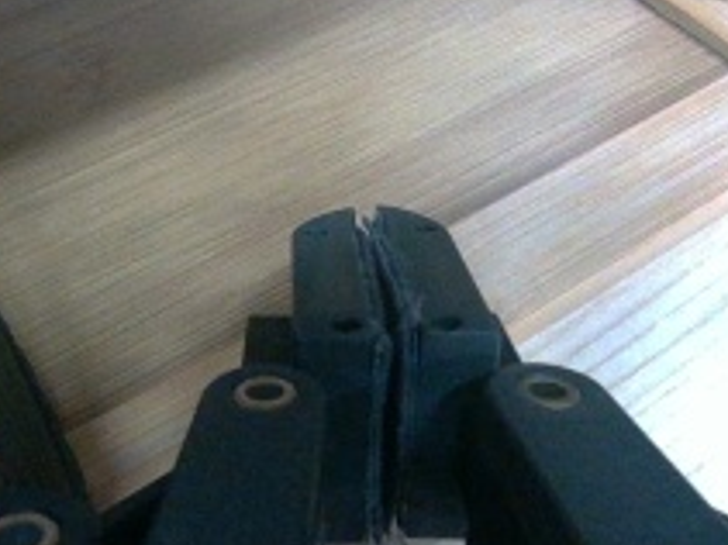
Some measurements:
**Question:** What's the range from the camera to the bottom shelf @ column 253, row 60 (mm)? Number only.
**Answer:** 155

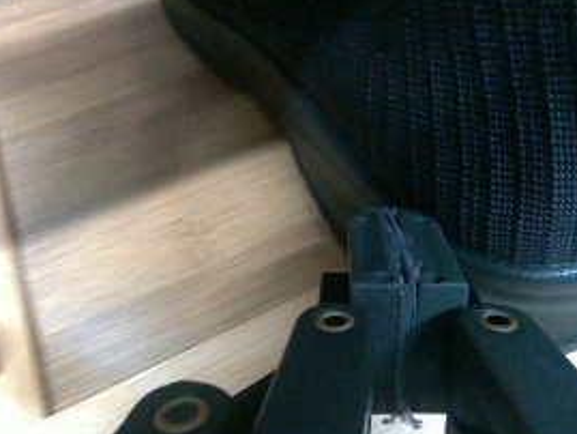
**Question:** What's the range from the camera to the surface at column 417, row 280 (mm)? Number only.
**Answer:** 76

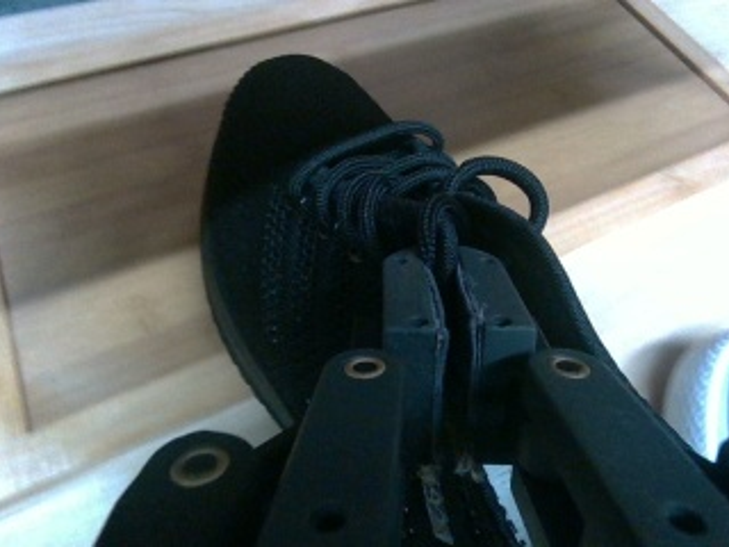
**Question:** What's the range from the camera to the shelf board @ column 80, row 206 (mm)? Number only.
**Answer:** 245

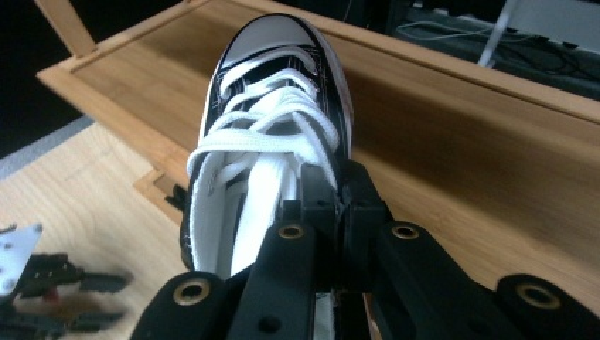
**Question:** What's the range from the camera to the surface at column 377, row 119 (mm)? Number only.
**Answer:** 231

